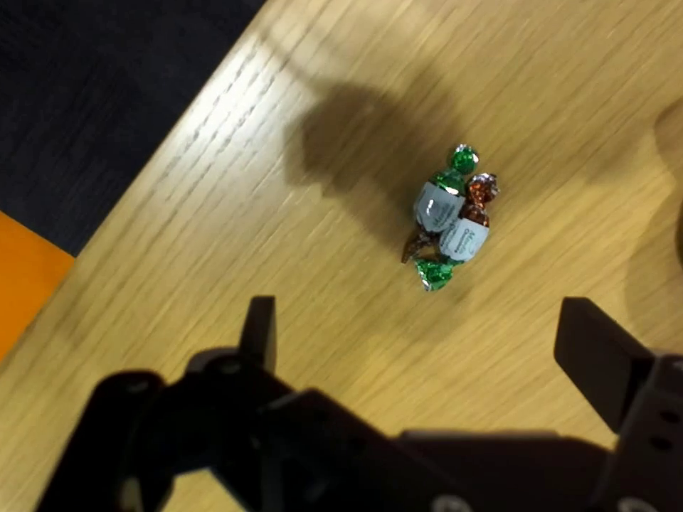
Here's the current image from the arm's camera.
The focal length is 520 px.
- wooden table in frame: 1
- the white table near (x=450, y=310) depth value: no white table visible
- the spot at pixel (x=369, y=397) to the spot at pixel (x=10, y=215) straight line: 939 millimeters
